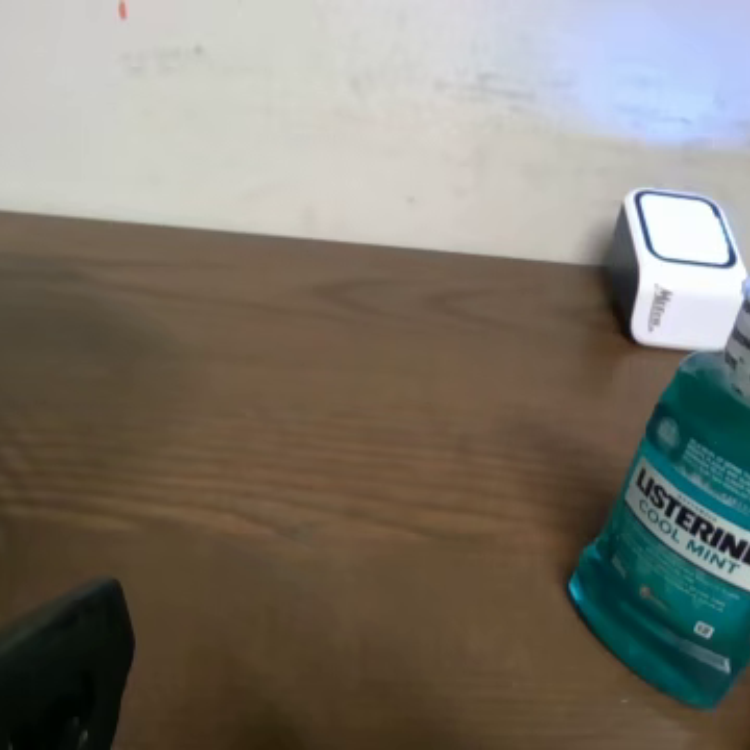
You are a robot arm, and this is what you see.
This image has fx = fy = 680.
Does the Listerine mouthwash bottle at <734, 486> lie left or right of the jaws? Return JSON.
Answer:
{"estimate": "right"}
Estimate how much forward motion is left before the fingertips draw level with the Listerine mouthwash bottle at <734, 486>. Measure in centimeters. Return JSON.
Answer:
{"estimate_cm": 11.3}
